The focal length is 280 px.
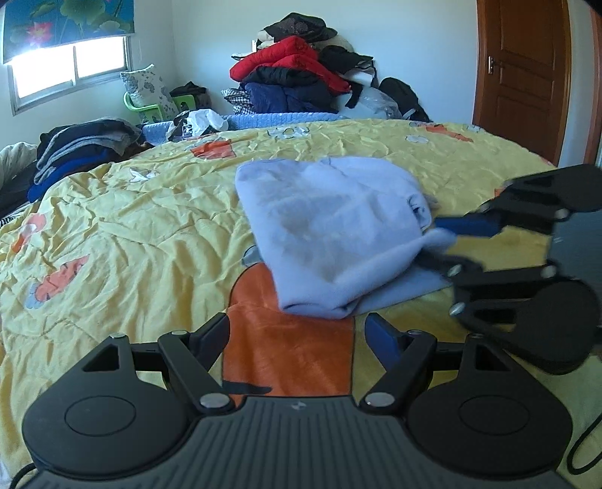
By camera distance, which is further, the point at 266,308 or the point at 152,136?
the point at 152,136

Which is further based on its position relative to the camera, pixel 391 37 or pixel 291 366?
pixel 391 37

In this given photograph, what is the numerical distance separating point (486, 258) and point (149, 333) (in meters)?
0.29

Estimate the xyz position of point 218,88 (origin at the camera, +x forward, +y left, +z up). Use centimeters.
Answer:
(213.5, 70.5, 143.6)

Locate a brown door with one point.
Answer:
(523, 75)

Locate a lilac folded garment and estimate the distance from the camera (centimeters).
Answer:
(331,233), 22.9 centimeters

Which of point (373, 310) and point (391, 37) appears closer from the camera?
point (373, 310)

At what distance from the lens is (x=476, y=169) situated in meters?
0.41

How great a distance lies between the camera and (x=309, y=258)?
0.20 m

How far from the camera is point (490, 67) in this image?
1343 millimetres

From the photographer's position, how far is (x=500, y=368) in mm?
69

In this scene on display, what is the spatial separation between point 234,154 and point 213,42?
88.45 inches

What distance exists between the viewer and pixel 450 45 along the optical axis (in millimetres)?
1384

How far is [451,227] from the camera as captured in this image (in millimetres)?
175

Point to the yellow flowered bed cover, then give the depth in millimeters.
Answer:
(132,226), 290 millimeters

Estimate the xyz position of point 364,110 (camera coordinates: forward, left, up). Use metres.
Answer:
(1.492, -0.391, 0.824)

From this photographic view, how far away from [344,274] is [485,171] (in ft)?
1.32

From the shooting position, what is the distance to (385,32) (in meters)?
1.49

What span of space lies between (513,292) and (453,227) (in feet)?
0.23

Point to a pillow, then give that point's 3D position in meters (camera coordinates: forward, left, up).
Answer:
(147, 98), at (1.570, 1.062, 1.070)

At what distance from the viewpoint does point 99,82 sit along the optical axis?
1431 millimetres
